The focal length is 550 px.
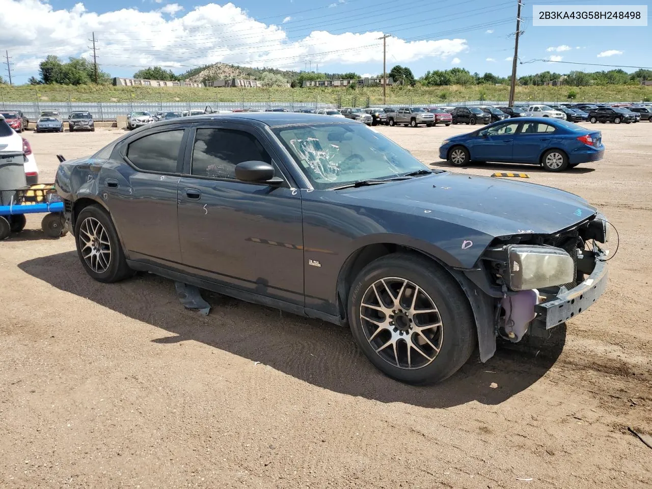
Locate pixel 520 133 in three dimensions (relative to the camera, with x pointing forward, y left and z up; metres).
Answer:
(15.84, -5.66, 3.23)

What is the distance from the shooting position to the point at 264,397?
3.49 meters

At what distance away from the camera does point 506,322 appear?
329 centimetres

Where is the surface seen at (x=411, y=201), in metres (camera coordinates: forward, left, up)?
(3.58, -0.56, 0.28)

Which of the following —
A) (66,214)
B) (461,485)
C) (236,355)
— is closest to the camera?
(461,485)

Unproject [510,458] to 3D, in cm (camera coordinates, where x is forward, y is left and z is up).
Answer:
(283, -96, -111)

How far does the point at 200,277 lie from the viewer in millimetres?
4652

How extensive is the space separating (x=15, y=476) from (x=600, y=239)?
13.4ft

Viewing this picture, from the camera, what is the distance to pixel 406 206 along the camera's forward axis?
350cm

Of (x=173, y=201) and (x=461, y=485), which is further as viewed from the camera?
(x=173, y=201)

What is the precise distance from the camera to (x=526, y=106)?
5038 centimetres

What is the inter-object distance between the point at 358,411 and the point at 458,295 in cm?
92

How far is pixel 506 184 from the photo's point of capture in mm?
4379

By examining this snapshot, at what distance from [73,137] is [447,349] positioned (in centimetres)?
3585

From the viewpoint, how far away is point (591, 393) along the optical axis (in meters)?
3.47

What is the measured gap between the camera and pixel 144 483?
2699mm

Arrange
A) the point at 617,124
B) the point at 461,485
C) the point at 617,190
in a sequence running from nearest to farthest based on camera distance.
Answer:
1. the point at 461,485
2. the point at 617,190
3. the point at 617,124

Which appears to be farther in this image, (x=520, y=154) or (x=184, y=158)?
(x=520, y=154)

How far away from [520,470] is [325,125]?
3007 mm

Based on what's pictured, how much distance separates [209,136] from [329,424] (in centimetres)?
262

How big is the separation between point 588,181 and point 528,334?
36.1ft

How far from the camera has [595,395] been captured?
11.3 ft

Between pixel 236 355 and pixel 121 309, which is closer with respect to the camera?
pixel 236 355
